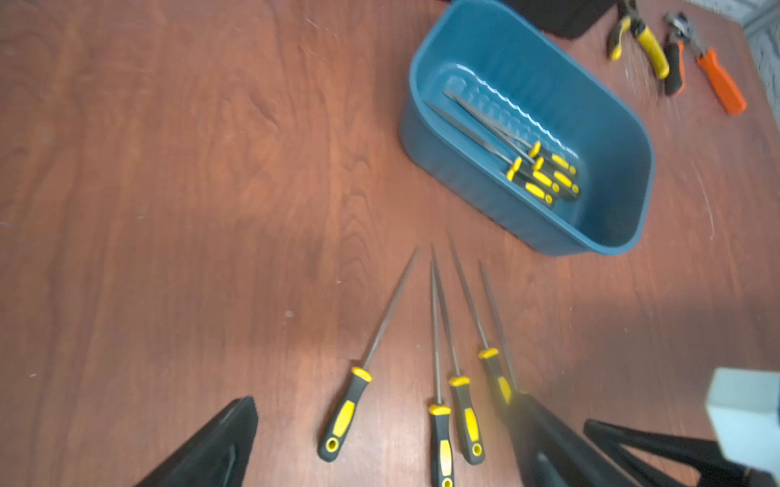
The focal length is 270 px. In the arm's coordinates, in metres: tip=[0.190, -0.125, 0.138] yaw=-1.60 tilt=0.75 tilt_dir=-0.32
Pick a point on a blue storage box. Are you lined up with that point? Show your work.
Blue storage box: pixel (486, 56)
Where the gripper would land, going straight down: (342, 355)
Offset right in the picture ≈ 0.143 m
Offset up in the picture ≈ 0.287 m
Picture right, in the arm's axes = (cos(yaw), sin(yaw)) = (cos(-1.60), sin(-1.60)) = (-0.029, -1.000)
Picture up, in the arm's axes = (-sin(yaw), cos(yaw)) = (1.000, -0.029)
Move = offset right × picture right + offset up × picture up = 0.143 × (-0.029, -1.000) + 0.287 × (1.000, -0.029) = (0.283, -0.151) m
Target = tip + move = (0.190, -0.125) + (0.283, -0.151) = (0.473, -0.276) m
Distance to move = √(0.283² + (-0.151)²) = 0.321 m
Lined up (within 0.02 m)? 0.321 ≥ 0.02, so no
